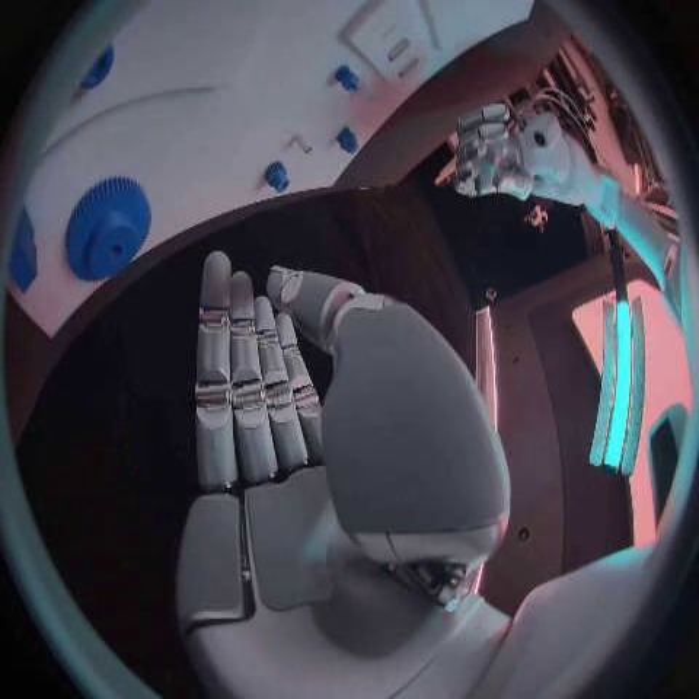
The actual distance between the surface at (185, 194) and the surface at (297, 158) is close to 12.2 centimetres.
The camera is separated from the surface at (270, 179) by 16.0 centimetres.
Of the surface at (309, 184) and the surface at (495, 289), the one nearer the lens is the surface at (309, 184).
The surface at (262, 155) is at a depth of 13.2 centimetres.
The range from the camera to the surface at (185, 194) is 10.1 centimetres.
The surface at (297, 158) appears at a camera distance of 17.1 centimetres.
The depth of the surface at (198, 159) is 8.7 centimetres.
